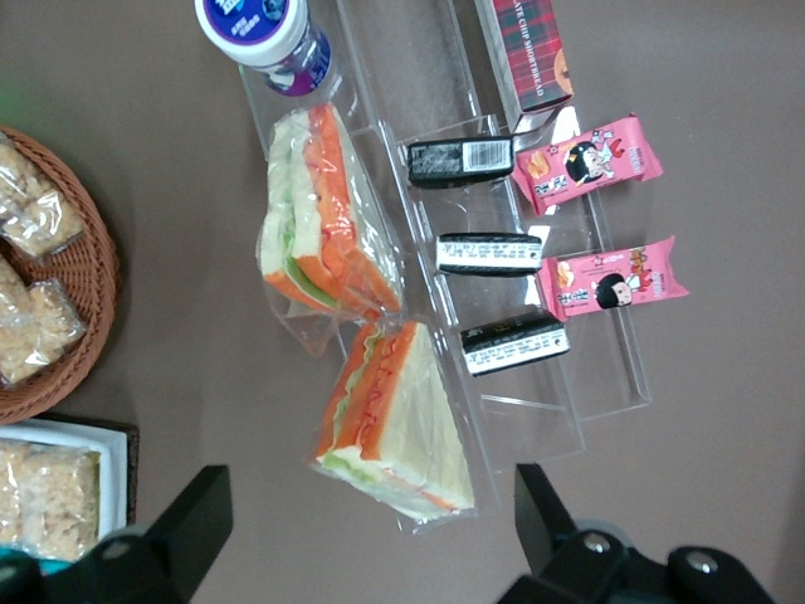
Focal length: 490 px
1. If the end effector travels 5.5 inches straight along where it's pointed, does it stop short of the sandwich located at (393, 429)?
no
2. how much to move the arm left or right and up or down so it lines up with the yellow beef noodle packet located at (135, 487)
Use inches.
I can't answer that: there isn't a yellow beef noodle packet in the photo.
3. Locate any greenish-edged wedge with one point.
(330, 220)
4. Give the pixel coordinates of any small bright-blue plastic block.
I can't spot any small bright-blue plastic block.
